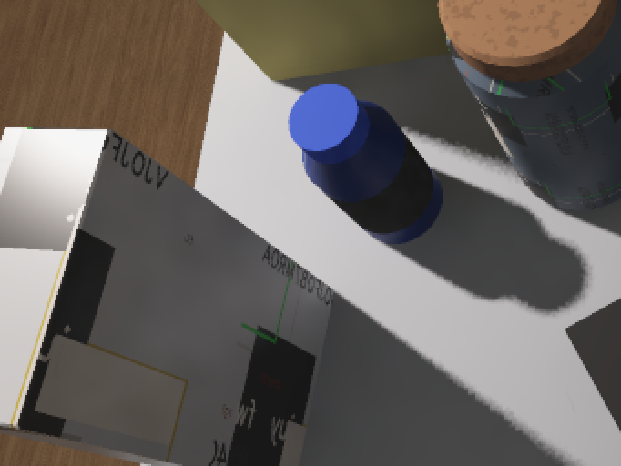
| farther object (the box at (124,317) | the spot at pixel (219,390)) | spot at pixel (219,390) |
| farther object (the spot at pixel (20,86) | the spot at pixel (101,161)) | spot at pixel (20,86) |
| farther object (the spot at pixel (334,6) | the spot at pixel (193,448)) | spot at pixel (334,6) |
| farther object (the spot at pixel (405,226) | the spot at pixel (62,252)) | spot at pixel (405,226) |
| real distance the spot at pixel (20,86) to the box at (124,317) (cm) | 142 |
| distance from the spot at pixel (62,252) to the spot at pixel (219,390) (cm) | 10 |
